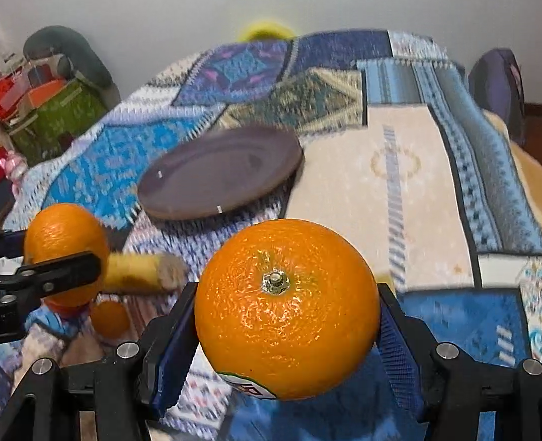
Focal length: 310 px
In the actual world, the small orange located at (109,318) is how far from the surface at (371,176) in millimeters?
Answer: 275 millimeters
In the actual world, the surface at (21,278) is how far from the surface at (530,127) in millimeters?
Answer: 1837 millimeters
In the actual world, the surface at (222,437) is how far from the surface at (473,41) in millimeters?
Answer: 1598 millimeters
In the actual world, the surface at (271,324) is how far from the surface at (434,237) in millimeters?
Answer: 205 millimeters
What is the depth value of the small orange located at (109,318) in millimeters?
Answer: 227 millimeters
